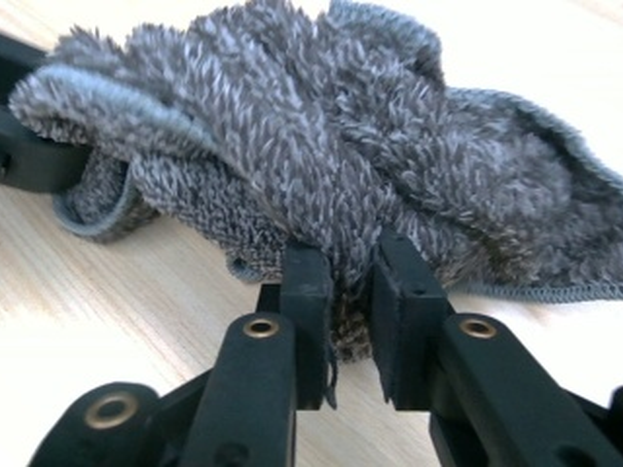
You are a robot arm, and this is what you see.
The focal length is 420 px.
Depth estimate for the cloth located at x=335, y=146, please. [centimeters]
9.3 centimeters.
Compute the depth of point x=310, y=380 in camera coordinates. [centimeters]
I'd say 7.5 centimeters.
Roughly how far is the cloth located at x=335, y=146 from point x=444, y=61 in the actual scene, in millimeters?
139 millimeters
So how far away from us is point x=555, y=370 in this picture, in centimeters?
Close to 13.3 centimeters.
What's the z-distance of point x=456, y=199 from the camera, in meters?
That's 0.097 meters.
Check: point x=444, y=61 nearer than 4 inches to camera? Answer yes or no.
No.
